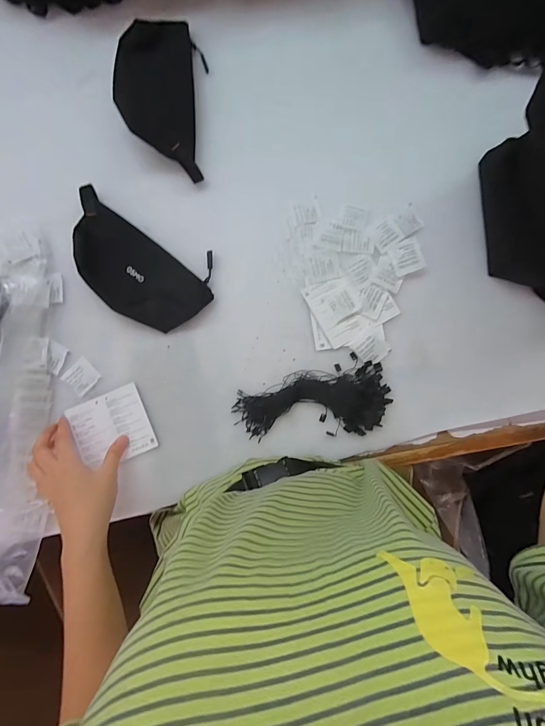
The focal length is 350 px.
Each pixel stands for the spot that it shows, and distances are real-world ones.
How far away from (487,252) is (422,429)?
0.789 ft

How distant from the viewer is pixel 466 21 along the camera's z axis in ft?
1.45

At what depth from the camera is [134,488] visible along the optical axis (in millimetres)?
456

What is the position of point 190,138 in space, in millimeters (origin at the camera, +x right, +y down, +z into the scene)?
(-109, -300, 466)

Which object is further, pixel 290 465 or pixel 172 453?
pixel 172 453

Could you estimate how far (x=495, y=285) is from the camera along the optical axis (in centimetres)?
44.3

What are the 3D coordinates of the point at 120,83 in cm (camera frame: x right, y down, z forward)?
(-19.0, -35.0, 43.8)

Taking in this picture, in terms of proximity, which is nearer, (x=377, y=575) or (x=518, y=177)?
(x=377, y=575)

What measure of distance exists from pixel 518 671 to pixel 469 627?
23mm

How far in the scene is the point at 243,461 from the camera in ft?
1.43

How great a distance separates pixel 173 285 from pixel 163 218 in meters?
0.09

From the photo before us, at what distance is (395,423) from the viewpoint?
17.57 inches

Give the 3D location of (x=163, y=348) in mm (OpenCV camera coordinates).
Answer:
(-143, -19, 459)

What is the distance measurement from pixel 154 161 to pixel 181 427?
0.35 m

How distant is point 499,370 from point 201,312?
1.276 ft

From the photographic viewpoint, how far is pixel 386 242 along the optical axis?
0.45 m

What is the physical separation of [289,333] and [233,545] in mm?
270

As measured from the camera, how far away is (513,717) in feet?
0.49

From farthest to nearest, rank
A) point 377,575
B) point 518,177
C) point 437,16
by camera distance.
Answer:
point 437,16 → point 518,177 → point 377,575

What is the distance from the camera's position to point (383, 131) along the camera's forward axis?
1.527ft

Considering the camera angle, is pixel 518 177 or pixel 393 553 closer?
pixel 393 553

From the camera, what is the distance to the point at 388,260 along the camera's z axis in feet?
1.49

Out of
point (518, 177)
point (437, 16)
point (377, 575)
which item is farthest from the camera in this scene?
point (437, 16)
